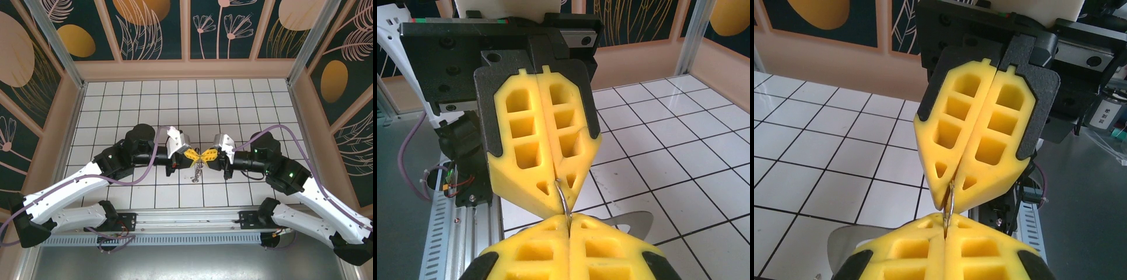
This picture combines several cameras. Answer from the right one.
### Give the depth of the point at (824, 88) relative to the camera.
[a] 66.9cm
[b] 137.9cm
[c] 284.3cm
a

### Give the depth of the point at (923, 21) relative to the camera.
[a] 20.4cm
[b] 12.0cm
b

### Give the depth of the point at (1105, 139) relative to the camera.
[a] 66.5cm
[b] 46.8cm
a

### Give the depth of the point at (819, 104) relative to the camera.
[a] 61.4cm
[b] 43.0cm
a

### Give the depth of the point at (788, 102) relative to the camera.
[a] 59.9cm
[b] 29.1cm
a

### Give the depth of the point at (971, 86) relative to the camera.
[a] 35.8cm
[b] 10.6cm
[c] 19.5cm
b

